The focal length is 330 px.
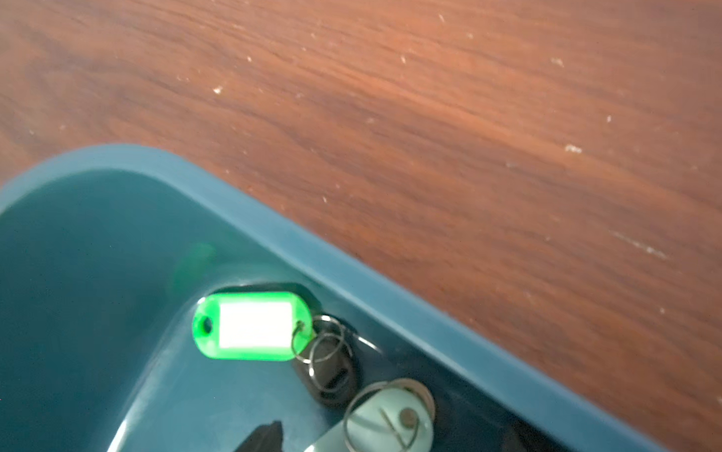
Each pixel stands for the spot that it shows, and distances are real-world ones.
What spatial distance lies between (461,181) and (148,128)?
0.153 m

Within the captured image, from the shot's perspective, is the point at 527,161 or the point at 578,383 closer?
the point at 578,383

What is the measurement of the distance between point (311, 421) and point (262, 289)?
1.80 inches

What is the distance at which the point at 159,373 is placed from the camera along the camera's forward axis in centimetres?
12.4

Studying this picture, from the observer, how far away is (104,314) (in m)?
0.104

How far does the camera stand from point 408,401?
97 mm

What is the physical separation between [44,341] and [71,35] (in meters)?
0.191

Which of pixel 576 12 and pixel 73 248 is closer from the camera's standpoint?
pixel 73 248

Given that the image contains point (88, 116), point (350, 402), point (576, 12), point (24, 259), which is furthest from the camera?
point (88, 116)

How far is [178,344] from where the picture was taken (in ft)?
0.412

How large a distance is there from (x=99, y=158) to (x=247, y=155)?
7.8cm

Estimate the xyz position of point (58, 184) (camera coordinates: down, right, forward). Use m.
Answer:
(-0.008, -0.066, 0.078)

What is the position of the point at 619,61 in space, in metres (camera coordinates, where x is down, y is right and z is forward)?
(-0.056, 0.095, 0.123)

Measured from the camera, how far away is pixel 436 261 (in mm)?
118

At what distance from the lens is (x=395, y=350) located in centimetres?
10.9

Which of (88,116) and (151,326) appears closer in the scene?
(151,326)

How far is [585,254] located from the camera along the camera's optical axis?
0.107 m

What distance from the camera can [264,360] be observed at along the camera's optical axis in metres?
0.120

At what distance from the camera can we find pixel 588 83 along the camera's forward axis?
0.124m

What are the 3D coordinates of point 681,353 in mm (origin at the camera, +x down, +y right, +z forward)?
(35, 95, 92)

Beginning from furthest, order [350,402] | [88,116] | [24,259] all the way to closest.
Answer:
1. [88,116]
2. [350,402]
3. [24,259]

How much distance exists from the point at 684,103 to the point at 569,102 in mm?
36

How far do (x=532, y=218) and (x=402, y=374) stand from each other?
0.067 metres
